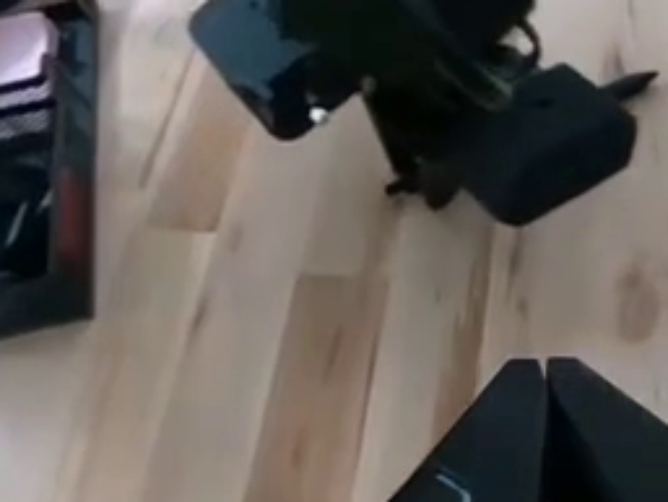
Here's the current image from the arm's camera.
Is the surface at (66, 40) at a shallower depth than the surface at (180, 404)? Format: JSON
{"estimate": false}

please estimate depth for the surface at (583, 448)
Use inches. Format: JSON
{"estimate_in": 3.0}

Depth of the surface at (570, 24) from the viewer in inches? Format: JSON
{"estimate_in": 16.8}

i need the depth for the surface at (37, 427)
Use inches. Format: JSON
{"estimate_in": 15.1}

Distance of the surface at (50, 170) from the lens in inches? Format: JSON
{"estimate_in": 16.8}

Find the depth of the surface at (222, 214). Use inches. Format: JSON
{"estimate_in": 16.4}

